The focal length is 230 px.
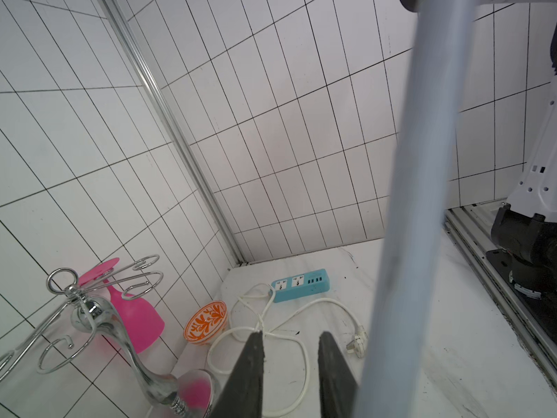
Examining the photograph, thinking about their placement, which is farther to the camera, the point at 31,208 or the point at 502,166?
the point at 502,166

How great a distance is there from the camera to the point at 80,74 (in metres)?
0.519

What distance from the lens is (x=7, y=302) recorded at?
1.191ft

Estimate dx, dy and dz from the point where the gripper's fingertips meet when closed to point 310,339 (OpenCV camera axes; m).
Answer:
(0.063, 0.203, 0.391)

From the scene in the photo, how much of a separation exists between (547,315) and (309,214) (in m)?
0.533

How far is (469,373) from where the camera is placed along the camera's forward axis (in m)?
0.337

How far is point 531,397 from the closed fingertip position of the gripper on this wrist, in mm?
419

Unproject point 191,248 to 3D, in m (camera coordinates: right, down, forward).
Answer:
(-0.255, 0.109, 0.700)

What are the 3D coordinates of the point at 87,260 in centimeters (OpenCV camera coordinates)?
(-36.6, 9.3, 46.2)

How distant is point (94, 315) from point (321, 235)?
60.5cm

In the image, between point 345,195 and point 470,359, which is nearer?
point 470,359

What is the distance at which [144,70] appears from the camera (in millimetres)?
649

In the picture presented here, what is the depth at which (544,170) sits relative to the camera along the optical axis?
0.333 m

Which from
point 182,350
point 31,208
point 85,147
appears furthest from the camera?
point 182,350

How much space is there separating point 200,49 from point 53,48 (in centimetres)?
29.1

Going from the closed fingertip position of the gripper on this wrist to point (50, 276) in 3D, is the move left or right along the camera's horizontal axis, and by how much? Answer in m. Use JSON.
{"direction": "left", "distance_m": 0.363}

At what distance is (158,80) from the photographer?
2.200 feet

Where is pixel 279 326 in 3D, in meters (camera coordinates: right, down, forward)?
(0.003, 0.255, 0.541)

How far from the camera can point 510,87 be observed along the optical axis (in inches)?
19.99

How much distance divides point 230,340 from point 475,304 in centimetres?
51.2

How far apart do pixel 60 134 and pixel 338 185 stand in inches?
25.37

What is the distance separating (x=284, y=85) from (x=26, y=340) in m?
0.670

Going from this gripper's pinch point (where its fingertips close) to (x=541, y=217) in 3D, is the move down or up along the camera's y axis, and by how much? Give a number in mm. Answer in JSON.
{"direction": "up", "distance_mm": 39}

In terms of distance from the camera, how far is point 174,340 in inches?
23.25

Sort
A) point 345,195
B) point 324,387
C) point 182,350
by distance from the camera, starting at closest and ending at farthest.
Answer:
point 324,387 → point 182,350 → point 345,195

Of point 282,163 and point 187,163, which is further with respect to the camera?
point 187,163

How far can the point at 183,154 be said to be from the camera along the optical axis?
0.738m
